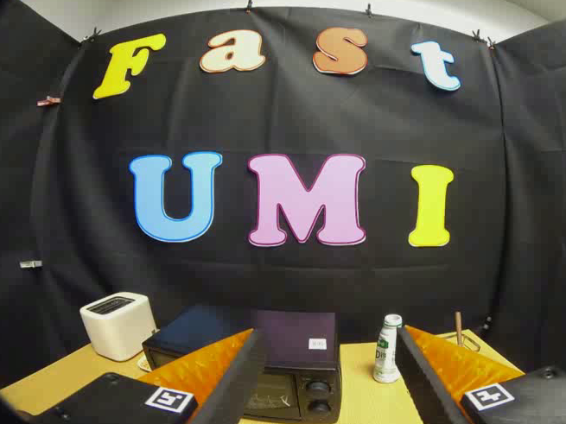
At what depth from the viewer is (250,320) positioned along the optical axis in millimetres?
518

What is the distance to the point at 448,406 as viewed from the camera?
2.25 inches

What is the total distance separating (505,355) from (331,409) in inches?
37.05

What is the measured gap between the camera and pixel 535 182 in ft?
2.409

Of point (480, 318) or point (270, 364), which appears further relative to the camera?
point (480, 318)

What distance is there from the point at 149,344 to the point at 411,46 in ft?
4.424

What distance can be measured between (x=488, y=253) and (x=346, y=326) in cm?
62.0

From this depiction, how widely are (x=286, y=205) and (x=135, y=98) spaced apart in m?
0.734

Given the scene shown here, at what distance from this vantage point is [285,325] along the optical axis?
0.498 meters

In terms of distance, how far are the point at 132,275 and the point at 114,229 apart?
0.188 metres

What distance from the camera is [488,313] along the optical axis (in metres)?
0.839

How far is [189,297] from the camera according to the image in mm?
847

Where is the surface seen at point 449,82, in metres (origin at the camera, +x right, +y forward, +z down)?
(0.632, 0.868, -0.602)

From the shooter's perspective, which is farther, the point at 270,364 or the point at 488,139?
the point at 488,139

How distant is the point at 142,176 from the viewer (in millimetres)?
860

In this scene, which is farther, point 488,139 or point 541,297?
point 488,139

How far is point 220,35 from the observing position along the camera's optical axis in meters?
0.877

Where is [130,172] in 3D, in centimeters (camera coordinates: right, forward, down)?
(-52.6, 86.2, -15.1)

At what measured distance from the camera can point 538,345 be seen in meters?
0.594

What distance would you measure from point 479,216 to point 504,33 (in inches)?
49.81

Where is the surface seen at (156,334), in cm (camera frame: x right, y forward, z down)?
(-24.0, 43.3, 24.8)
